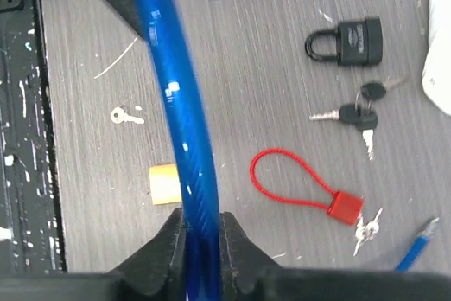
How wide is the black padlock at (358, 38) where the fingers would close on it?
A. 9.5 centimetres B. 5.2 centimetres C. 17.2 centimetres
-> B
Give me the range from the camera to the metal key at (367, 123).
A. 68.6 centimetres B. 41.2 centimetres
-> B
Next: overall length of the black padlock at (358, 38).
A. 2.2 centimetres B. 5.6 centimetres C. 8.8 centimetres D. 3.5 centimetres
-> C
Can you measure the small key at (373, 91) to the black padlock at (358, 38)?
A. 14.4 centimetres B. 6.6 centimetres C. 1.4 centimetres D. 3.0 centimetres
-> B
